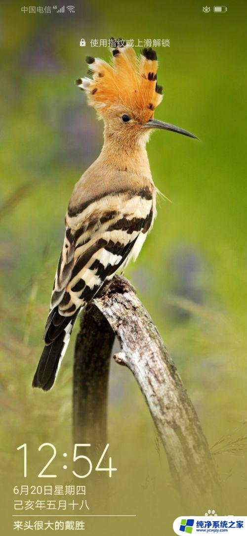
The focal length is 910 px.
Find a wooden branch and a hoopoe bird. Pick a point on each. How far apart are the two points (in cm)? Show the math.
Wooden branch: at (151, 383), depth ~ 63.8 cm
Hoopoe bird: at (107, 195), depth ~ 83.1 cm
Gap across the image ~ 15.2 cm
Depth gap = 83.1 - 63.8 = 19.3 cm
Straight-line distance = sqrt(gap across the image**2 + depth gap**2) = sqrt(15.2**2 + 19.3**2) = 24.6 cm
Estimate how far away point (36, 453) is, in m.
0.826
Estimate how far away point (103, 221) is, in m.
0.807
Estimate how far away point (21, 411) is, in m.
0.838
